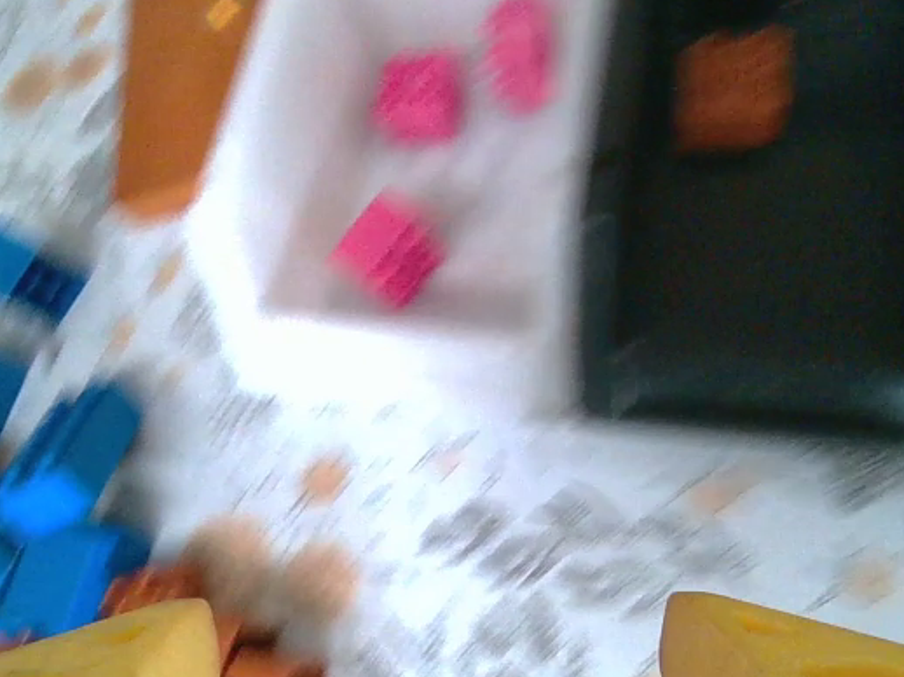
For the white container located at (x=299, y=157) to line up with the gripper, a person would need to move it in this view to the right.
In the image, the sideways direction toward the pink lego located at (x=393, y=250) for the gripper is left.
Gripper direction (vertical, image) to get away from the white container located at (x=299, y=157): down.
